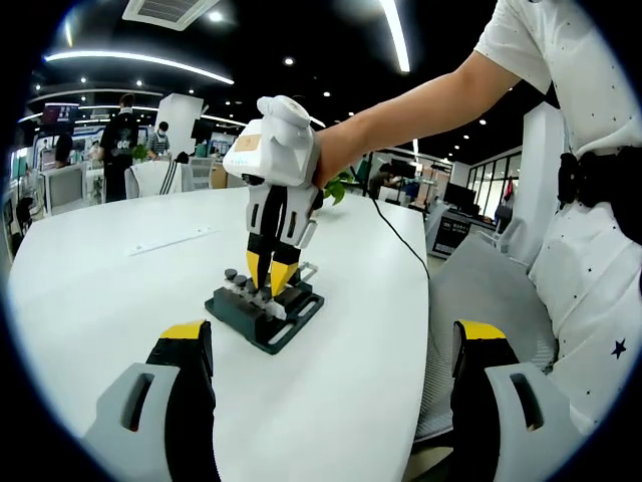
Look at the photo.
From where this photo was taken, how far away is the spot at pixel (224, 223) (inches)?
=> Somewhere near 24.6 inches.
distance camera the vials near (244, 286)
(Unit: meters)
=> Around 0.255 meters.
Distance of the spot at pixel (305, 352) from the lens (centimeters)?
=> The camera is 23.8 centimeters from the spot at pixel (305, 352).
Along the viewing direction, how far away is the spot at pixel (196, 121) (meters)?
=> Approximately 3.006 meters.
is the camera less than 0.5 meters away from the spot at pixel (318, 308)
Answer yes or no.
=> Yes.
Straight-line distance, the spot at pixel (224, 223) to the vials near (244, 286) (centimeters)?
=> Around 44.5 centimeters, point to point.
